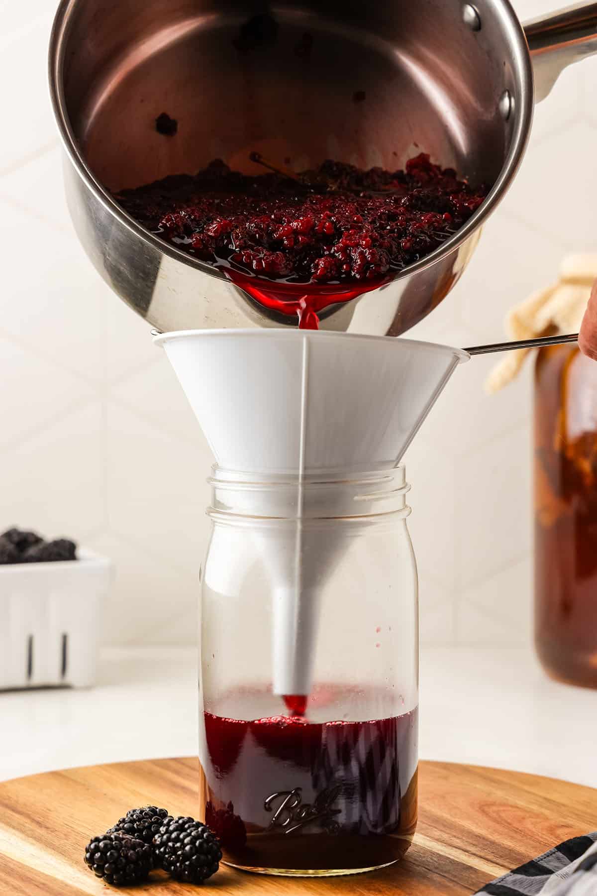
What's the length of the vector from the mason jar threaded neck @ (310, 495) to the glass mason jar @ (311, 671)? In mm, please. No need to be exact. 77 millimetres
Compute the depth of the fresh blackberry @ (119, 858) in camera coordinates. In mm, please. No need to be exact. It's roughly 652 millimetres from the lens.
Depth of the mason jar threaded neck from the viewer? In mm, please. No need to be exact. 682 millimetres.
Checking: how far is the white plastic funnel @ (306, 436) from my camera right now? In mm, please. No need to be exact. 672 millimetres from the camera.
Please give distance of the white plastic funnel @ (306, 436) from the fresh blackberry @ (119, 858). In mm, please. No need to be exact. I'd say 191 millimetres.
